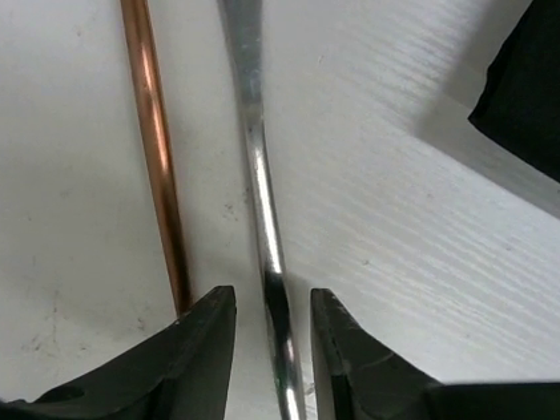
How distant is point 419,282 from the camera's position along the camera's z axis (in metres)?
0.156

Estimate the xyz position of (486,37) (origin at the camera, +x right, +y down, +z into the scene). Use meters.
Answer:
(0.057, -0.048, 0.145)

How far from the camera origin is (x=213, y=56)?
0.488ft

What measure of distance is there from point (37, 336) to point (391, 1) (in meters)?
0.145

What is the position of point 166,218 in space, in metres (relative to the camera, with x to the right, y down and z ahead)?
(-0.033, 0.003, 0.153)

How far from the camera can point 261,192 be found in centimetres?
15.3

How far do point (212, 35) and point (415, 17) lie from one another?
5.6cm

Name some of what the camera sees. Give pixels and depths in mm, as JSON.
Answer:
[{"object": "copper-coloured handle", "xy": [150, 114], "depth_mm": 148}, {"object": "silver knife", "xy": [257, 141], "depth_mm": 152}]

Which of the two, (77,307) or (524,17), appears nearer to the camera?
(524,17)

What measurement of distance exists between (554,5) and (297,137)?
0.073 meters

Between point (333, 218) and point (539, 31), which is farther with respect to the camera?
point (333, 218)

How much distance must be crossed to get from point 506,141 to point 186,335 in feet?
0.300

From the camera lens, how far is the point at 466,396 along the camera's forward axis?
3.3cm

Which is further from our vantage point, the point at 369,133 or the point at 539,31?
the point at 369,133

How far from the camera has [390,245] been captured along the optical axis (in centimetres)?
15.5

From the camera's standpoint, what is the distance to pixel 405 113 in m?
0.149

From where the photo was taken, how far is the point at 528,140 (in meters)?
0.131

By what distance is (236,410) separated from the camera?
0.165m
